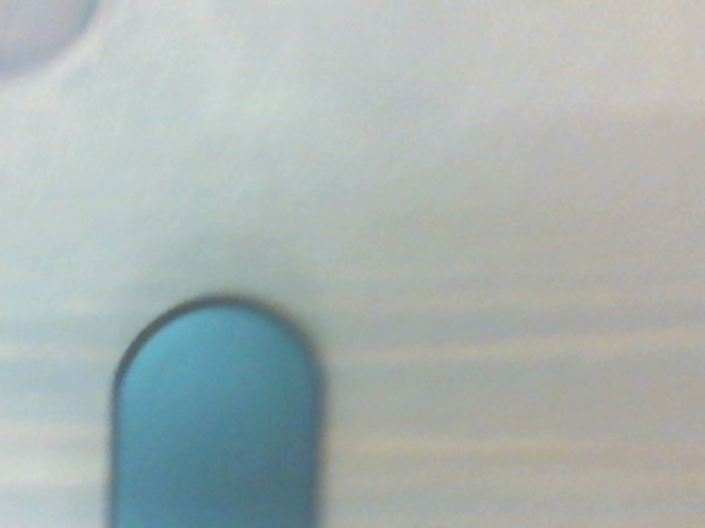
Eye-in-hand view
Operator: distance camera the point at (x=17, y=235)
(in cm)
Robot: 21.5 centimetres.
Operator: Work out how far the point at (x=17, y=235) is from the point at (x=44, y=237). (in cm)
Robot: 0.4 centimetres.
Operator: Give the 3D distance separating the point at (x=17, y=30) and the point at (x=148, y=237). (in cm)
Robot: 3.8 centimetres.
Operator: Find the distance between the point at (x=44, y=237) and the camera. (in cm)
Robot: 21.6 centimetres.
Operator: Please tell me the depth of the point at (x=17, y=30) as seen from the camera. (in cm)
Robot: 21.4 centimetres.
